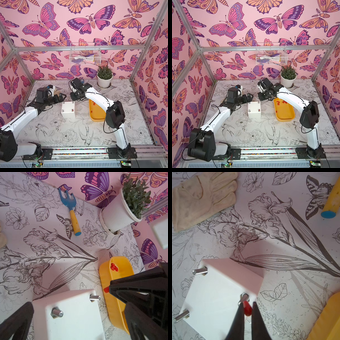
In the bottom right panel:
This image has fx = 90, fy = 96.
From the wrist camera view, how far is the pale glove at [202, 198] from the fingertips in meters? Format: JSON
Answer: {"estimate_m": 0.313}
